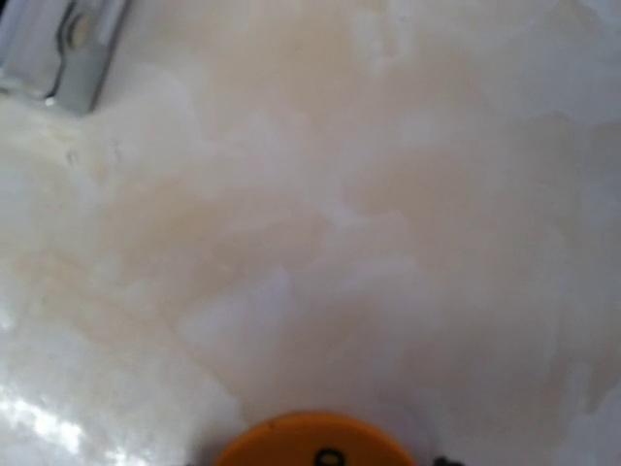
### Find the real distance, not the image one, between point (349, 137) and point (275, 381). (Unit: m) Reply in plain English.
It's about 0.051 m.

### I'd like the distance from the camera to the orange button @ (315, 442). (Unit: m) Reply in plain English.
Approximately 0.092 m.

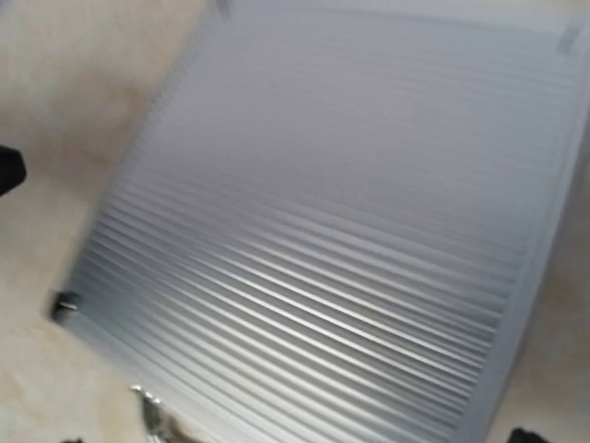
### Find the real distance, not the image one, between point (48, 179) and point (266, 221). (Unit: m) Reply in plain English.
It's about 0.266 m.

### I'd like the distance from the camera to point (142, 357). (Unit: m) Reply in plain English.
Approximately 0.197 m.

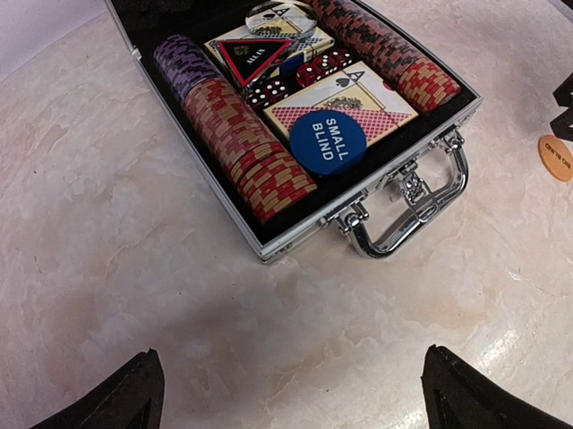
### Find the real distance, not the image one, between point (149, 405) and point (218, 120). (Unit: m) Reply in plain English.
It's about 0.156 m.

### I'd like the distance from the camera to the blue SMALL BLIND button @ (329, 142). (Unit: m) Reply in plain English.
Approximately 0.192 m.

